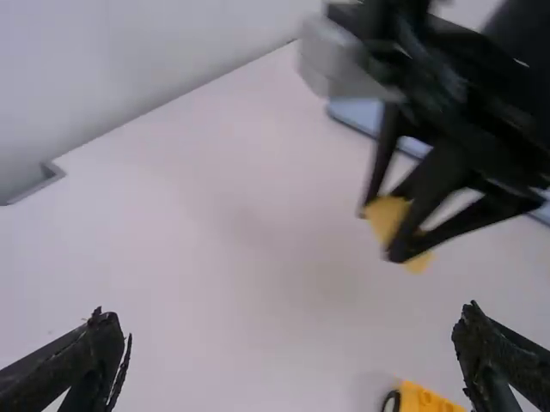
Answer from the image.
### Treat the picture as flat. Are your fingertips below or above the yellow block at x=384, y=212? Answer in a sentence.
In the picture, the fingertips are below the yellow block at x=384, y=212.

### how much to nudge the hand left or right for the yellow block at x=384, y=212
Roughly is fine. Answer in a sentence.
Lining my fingers up with the yellow block at x=384, y=212 takes a sideways move of 63 millimeters to the right.

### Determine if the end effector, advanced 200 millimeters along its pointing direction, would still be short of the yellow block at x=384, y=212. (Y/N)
N

